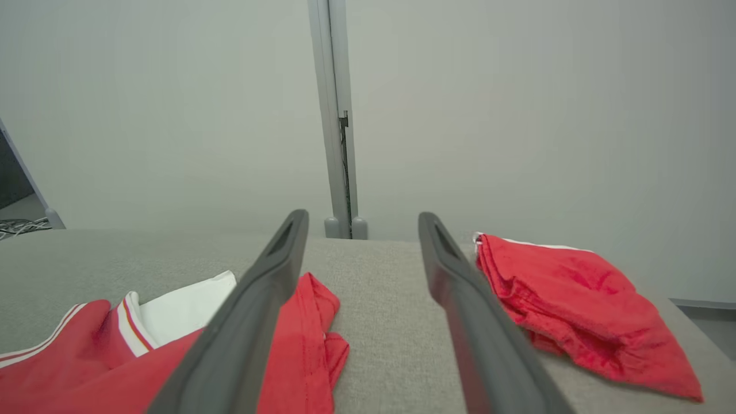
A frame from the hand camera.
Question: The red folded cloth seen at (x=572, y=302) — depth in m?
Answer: 0.226

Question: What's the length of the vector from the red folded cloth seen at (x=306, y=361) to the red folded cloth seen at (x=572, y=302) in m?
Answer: 0.217

